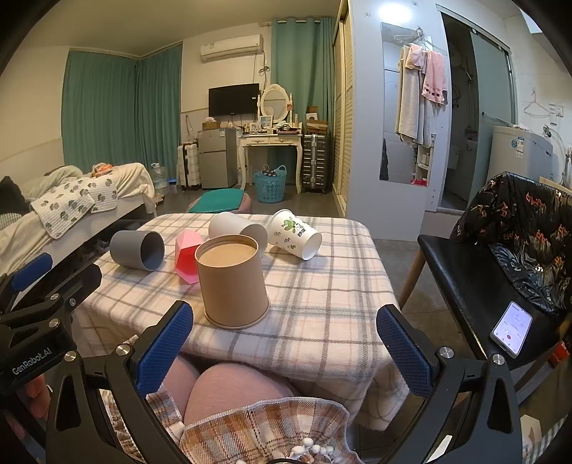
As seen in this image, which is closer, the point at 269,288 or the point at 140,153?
the point at 269,288

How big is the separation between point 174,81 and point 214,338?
3.794m

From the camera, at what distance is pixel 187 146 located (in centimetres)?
253.8

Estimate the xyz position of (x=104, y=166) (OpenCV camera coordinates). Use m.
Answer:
(-1.484, -0.603, 1.280)

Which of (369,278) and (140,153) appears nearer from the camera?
(369,278)

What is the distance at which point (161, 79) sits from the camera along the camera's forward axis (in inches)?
95.18

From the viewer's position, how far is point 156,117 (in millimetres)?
2743

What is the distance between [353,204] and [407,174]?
470 millimetres

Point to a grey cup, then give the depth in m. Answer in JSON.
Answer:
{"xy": [138, 250], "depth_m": 0.308}

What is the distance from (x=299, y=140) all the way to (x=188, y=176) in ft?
5.158

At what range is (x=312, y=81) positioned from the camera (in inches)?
90.53

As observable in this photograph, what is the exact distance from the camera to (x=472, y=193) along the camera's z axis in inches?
52.04

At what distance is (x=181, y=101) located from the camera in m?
2.604

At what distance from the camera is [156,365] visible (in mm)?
64

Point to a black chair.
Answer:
(483, 286)

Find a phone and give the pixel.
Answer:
(511, 328)

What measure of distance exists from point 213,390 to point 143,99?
4176 millimetres

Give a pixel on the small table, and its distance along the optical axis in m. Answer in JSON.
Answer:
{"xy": [322, 286], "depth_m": 0.319}

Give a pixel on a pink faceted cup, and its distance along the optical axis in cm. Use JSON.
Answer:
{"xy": [186, 257], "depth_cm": 30.2}

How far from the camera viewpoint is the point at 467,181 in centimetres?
192.7

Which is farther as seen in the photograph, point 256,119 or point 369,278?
point 256,119

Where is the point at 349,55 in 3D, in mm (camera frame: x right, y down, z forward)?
(522, -1522, 1281)

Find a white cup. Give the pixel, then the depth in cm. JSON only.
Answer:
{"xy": [236, 228], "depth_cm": 34.7}
